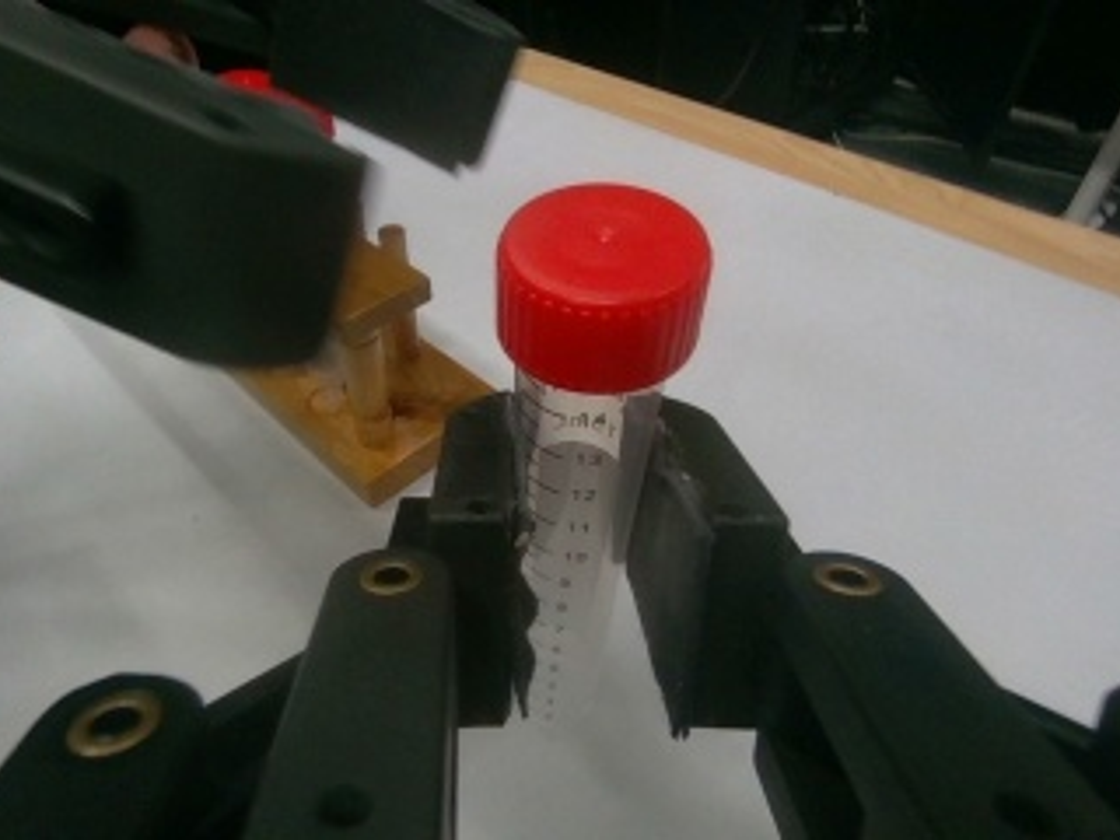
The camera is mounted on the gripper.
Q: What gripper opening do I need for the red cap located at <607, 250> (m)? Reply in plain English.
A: To grasp the red cap located at <607, 250>, the gripper must open about 0.016 metres.
